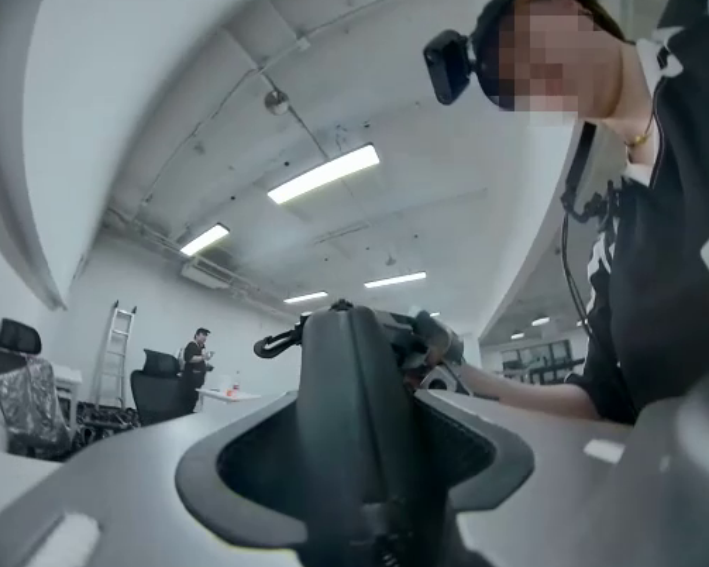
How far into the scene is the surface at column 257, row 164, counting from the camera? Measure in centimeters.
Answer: 219.8 cm
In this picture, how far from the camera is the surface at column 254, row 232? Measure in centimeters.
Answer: 341.5 cm
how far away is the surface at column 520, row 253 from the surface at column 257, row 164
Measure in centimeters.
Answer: 333.3 cm
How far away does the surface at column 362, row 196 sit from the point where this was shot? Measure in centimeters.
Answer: 276.9 cm
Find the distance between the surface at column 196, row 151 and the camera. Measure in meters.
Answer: 1.878 m
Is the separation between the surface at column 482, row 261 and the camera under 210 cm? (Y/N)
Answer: N
